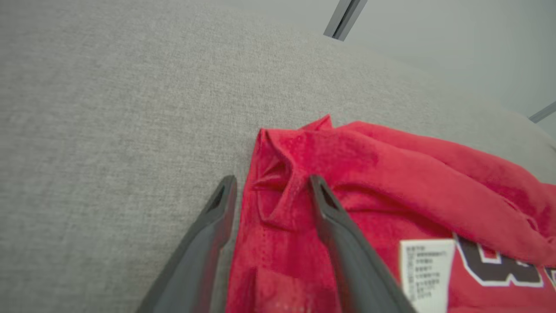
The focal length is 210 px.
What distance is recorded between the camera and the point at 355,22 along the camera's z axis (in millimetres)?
568

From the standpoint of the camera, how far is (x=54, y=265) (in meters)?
0.069

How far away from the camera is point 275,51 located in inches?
7.78

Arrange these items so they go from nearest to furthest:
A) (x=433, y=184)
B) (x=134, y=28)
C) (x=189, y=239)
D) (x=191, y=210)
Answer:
1. (x=189, y=239)
2. (x=191, y=210)
3. (x=433, y=184)
4. (x=134, y=28)

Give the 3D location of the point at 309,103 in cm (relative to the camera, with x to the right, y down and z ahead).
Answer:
(2.3, -4.8, 16.4)

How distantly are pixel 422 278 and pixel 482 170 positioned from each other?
11.2cm

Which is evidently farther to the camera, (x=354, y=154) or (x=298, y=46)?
(x=298, y=46)

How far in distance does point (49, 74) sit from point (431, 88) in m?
0.386

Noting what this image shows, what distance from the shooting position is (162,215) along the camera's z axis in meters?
0.089

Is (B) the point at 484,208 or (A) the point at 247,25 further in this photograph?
(A) the point at 247,25

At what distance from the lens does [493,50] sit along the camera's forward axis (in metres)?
0.639

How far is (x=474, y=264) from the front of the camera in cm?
12.6

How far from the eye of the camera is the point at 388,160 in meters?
0.111

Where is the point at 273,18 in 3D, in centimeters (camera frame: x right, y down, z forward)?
(-0.7, -18.3, 26.1)

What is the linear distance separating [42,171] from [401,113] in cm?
25.4

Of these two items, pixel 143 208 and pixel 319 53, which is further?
pixel 319 53

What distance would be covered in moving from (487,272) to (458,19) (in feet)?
2.444

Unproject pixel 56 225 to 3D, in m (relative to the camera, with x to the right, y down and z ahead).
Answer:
(-0.084, 0.023, 0.075)

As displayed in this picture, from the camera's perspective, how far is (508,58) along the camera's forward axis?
0.663 metres

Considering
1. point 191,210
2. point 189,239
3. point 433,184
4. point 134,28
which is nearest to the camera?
point 189,239

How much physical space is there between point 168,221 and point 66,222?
37mm

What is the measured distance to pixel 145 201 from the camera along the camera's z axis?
3.53 inches

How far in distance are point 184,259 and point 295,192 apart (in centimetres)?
5.6
